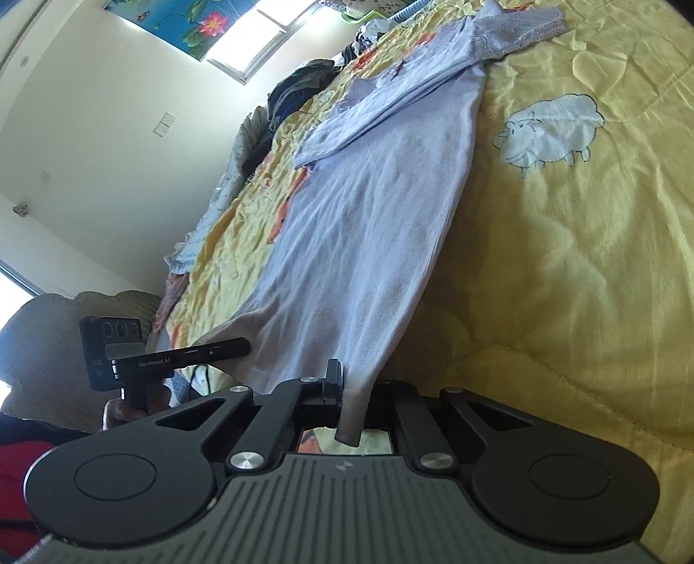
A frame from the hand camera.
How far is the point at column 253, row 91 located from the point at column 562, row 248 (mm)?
About 2589 mm.
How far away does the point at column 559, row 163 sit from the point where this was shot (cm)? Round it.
About 13 cm.
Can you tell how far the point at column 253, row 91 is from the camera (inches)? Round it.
About 82 in.
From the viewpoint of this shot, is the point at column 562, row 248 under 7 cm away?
No.
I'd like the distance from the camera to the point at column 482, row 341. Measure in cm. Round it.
About 13 cm.
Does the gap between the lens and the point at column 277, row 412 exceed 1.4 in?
Yes.
